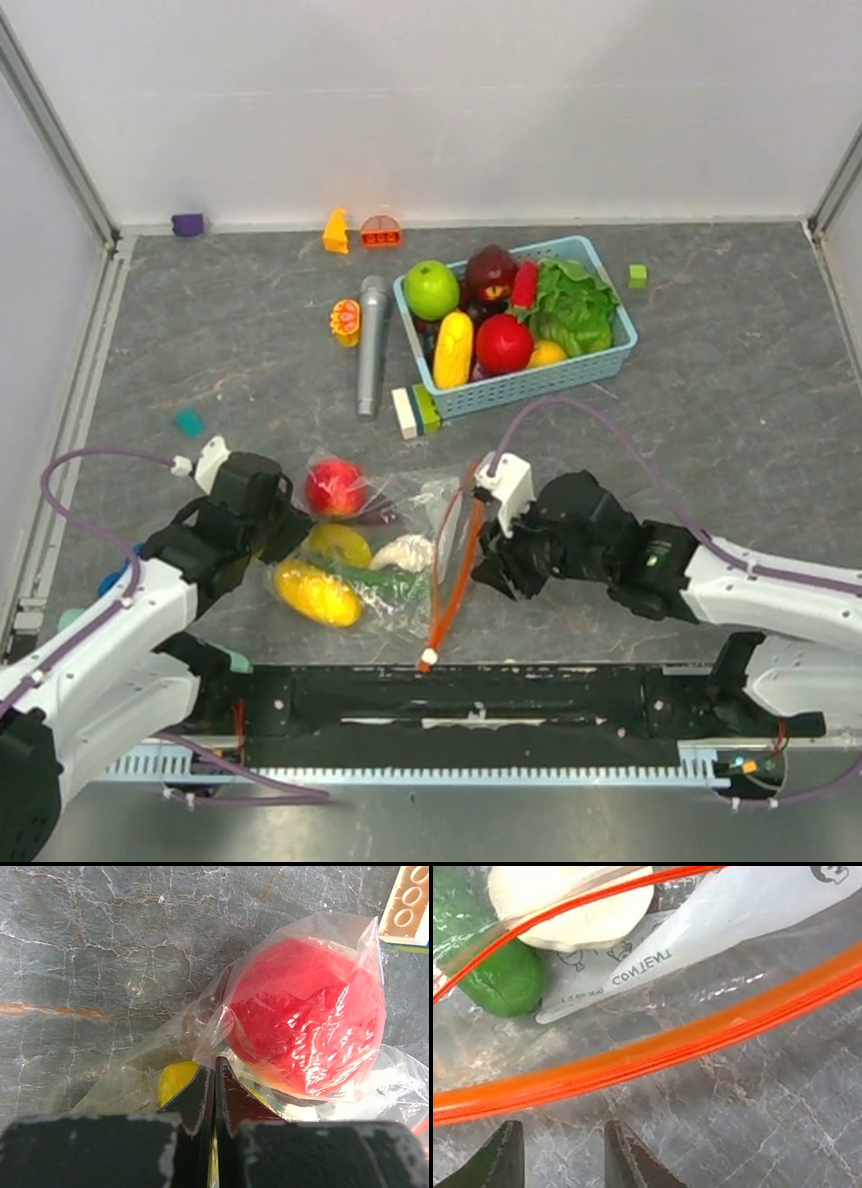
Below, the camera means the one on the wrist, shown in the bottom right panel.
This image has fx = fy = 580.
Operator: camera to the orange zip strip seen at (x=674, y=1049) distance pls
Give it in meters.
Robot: Around 0.164 m.
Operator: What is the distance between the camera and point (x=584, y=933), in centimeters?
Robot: It's about 19.8 cm away.
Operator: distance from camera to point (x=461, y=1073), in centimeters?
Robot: 22.5 cm, roughly.
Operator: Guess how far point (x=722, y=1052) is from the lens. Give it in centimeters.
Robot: Approximately 21.6 cm.
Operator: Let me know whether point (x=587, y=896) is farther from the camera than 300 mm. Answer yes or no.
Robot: no
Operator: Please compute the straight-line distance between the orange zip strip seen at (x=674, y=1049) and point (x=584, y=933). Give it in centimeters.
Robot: ~5.8 cm
